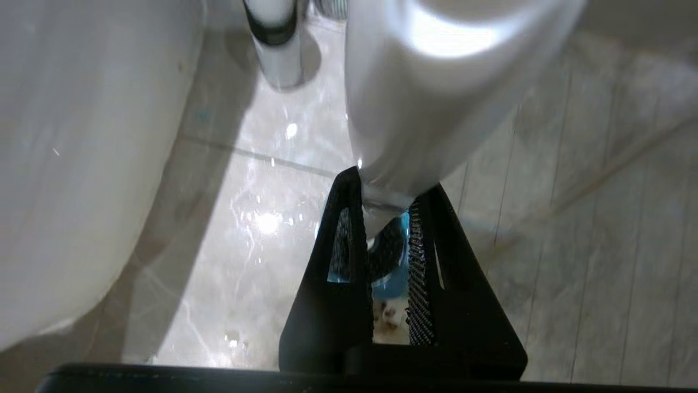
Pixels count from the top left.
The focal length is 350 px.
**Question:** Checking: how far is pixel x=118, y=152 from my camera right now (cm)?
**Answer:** Measured from the camera, pixel x=118, y=152 is 40.3 cm away.

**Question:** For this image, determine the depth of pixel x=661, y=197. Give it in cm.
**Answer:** From where the picture was taken, pixel x=661, y=197 is about 59.3 cm away.

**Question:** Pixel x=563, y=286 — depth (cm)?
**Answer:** Relative to the camera, pixel x=563, y=286 sits at a depth of 54.9 cm.

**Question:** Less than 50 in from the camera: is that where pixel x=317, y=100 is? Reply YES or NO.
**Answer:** YES

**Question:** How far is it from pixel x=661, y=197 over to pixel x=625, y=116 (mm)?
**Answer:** The distance of pixel x=661, y=197 from pixel x=625, y=116 is about 151 mm.

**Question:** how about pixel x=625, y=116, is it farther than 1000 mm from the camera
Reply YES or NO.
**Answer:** NO

